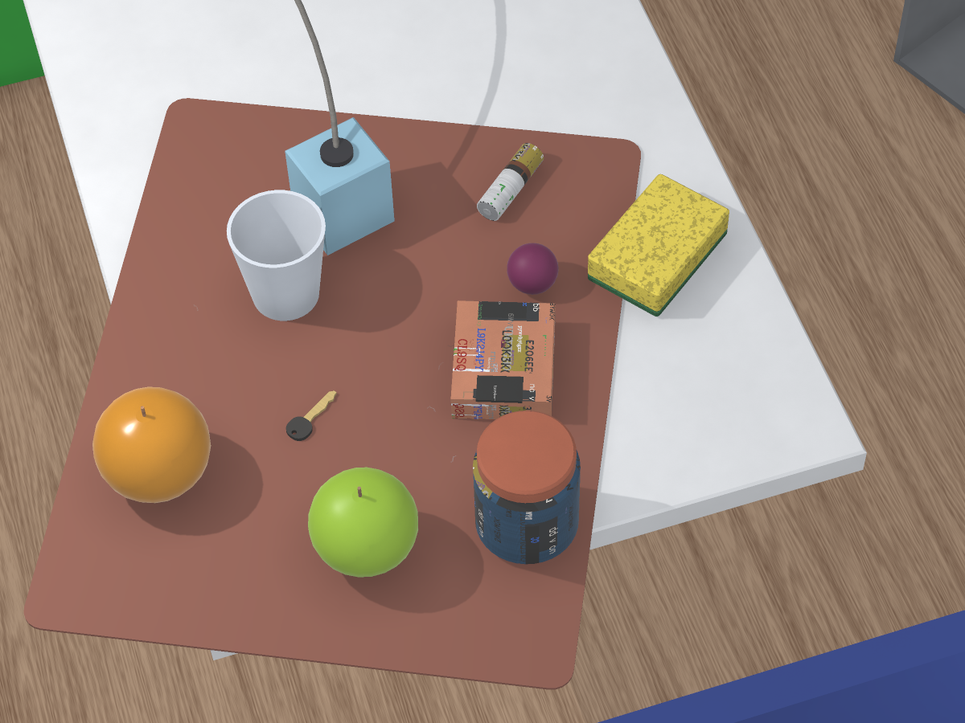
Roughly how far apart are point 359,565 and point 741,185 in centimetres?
141.0

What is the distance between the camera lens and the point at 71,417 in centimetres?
271.2

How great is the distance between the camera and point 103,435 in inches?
64.20

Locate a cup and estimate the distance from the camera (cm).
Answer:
[279,241], 177.0 cm

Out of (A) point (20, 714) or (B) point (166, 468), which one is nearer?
(B) point (166, 468)

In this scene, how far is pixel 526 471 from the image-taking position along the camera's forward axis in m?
1.569

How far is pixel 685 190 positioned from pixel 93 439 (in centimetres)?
50.0

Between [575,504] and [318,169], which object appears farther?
[318,169]

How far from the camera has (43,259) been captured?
2847mm

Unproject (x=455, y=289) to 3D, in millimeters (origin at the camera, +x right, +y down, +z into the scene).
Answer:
(-21, -56, 1781)

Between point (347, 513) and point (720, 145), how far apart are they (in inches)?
57.25

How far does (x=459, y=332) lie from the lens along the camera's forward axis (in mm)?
1724

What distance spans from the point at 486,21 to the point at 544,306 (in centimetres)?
32.6

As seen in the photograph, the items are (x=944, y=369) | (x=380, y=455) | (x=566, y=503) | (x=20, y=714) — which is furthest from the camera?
(x=944, y=369)

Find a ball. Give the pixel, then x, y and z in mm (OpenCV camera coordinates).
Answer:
(532, 268), at (38, -71, 1746)

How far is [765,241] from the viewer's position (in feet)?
9.322

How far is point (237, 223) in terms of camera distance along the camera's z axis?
1728mm

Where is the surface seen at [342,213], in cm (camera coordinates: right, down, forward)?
(-10.8, -11.5, 177.1)

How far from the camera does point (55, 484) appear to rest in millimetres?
2658
